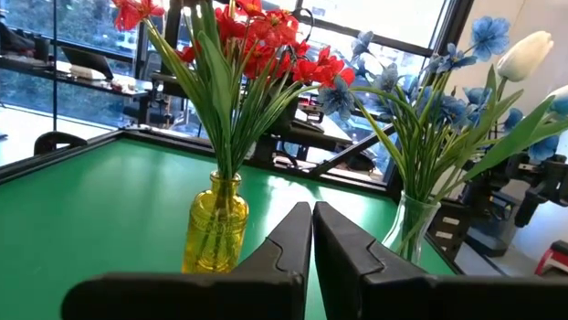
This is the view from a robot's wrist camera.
What's the range from the camera to the point at (126, 268) (cm)? Answer: That's 35.2 centimeters.
At what distance from the camera does the yellow vase at (215, 231) appear (cm)? Answer: 32.5 centimeters, roughly.
I wonder if the point at (45, 16) is further away from the camera than the point at (225, 248). (yes/no) Answer: yes
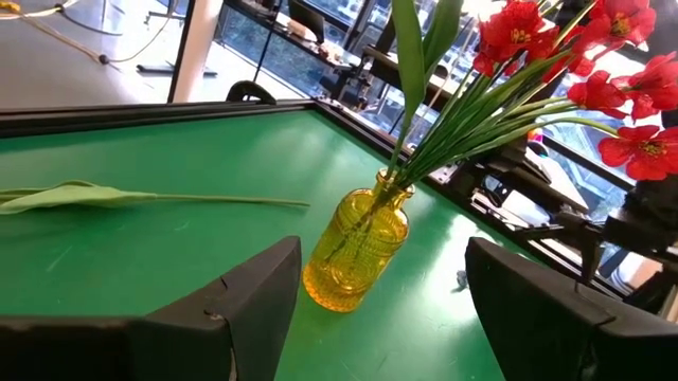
What's the range from the camera to the yellow vase at (355, 254) (cm)? Answer: That's 28.9 centimeters.
At what distance from the camera does the point at (195, 41) appear (cm)? Answer: 214.3 centimeters, roughly.
I wonder if the point at (461, 329) is further away from the camera than the point at (1, 149). (yes/no) Answer: yes
